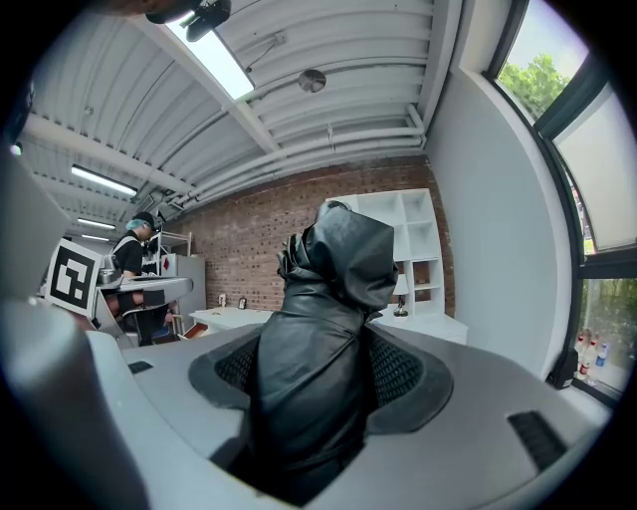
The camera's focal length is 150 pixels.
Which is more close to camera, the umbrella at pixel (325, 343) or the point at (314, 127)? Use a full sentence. Of the point at (314, 127) and the umbrella at pixel (325, 343), the one nearer the lens is the umbrella at pixel (325, 343).
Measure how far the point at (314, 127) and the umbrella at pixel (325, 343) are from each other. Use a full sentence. A straight line from the point at (314, 127) to the umbrella at pixel (325, 343) would be 2.12 m long.
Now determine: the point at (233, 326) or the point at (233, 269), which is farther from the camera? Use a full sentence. Comparing how far the point at (233, 326) and the point at (233, 269) are from the camera, the farther is the point at (233, 269).
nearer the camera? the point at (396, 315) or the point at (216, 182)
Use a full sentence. Of the point at (396, 315) and the point at (216, 182), nearest the camera position is the point at (396, 315).
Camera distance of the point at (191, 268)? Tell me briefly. The depth of the point at (191, 268) is 1.89 m.
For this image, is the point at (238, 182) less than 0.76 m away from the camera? no
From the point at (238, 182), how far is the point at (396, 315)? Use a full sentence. The estimated distance from the point at (396, 315) to the point at (238, 182) is 2.50 m.
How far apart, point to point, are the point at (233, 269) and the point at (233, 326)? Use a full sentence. A straight line from the point at (233, 269) to the point at (233, 326) would be 1.00 m long.
